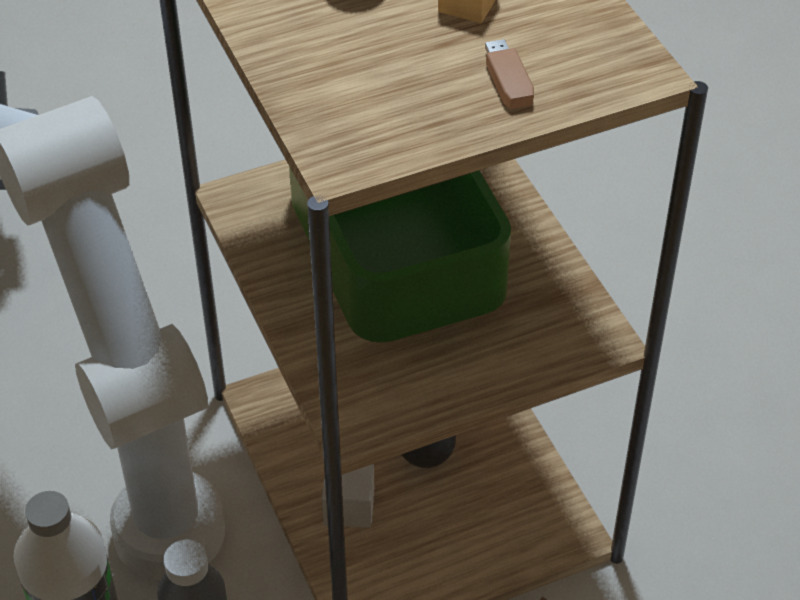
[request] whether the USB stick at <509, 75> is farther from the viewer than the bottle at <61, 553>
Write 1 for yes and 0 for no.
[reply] 0
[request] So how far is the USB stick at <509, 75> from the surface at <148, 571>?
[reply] They're about 0.56 metres apart.
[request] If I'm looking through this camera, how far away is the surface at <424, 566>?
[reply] 1.30 metres from the camera.
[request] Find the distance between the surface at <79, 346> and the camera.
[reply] About 1.47 metres.
